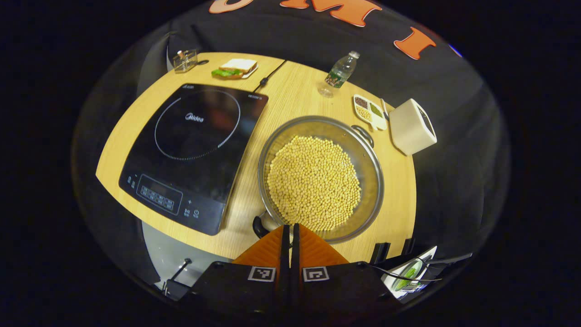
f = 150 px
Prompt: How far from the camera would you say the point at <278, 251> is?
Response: The camera is 84 mm from the point at <278, 251>.

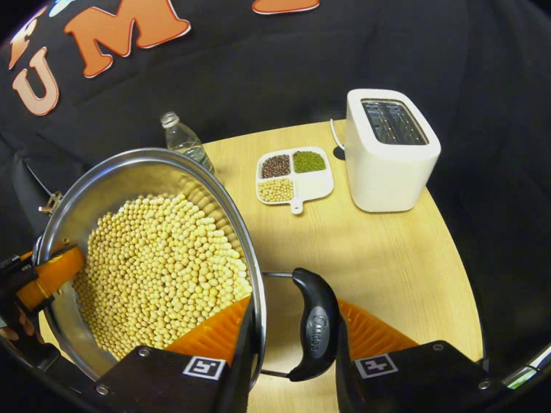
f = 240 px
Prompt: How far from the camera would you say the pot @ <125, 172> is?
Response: The camera is 201 mm from the pot @ <125, 172>.

